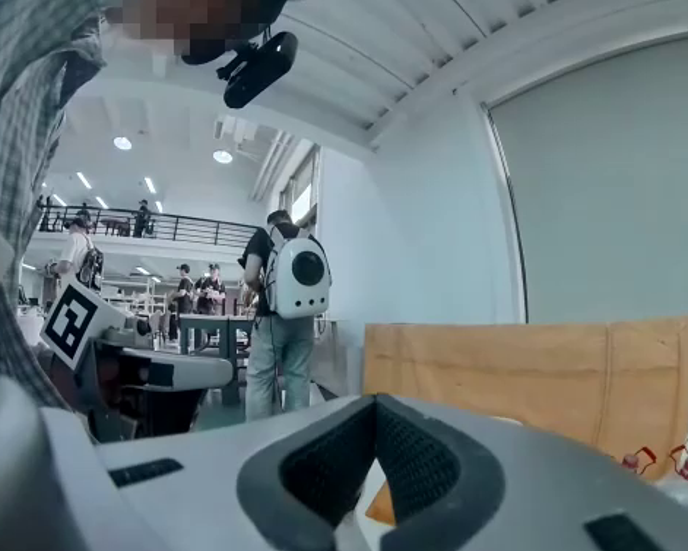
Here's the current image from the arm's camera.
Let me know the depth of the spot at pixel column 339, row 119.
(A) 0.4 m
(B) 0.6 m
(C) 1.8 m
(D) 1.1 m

(C)

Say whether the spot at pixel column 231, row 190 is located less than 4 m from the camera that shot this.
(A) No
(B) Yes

(A)

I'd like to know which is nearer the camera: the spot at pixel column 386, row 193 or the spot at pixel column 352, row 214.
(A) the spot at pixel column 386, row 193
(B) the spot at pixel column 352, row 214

(A)

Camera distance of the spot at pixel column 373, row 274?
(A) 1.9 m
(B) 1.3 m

(A)

